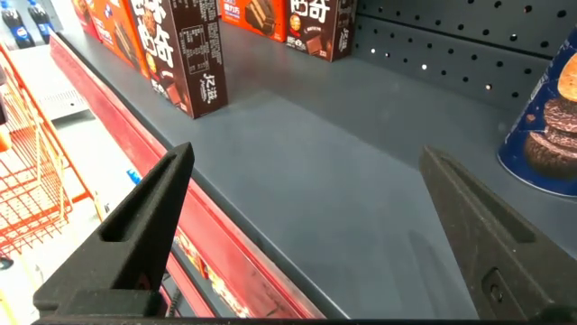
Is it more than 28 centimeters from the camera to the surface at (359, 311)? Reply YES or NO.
NO
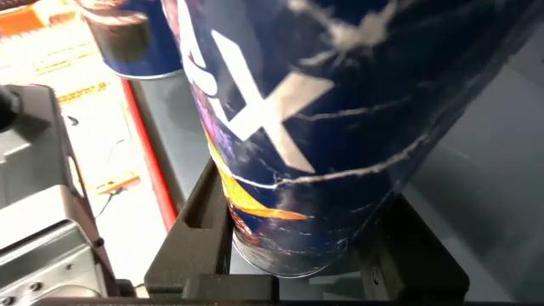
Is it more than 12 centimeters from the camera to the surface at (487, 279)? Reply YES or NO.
YES
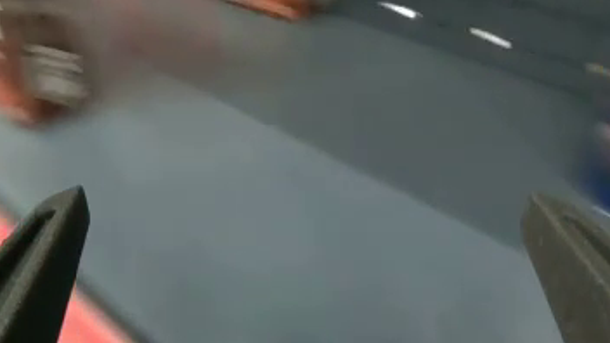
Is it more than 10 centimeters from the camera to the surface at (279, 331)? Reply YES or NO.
YES
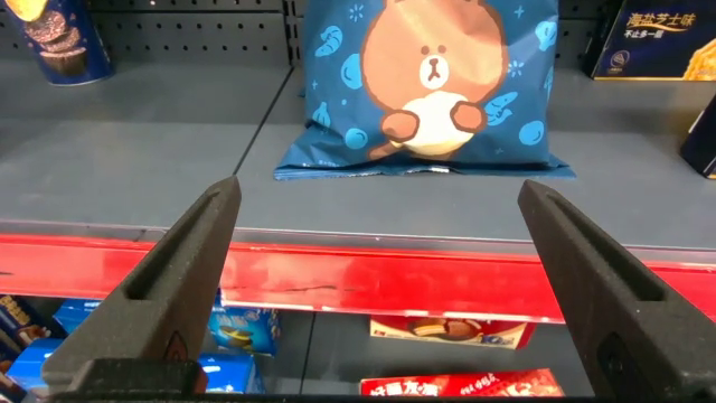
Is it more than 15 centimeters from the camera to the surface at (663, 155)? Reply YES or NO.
YES
